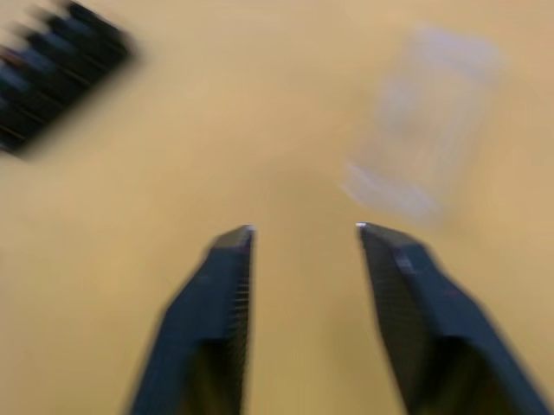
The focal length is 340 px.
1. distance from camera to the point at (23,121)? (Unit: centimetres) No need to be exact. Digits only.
19
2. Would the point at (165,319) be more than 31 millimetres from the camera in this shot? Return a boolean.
true
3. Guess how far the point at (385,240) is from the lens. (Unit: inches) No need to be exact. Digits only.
3
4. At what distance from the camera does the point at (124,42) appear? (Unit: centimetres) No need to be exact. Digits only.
21
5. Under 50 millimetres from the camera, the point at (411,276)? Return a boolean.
false
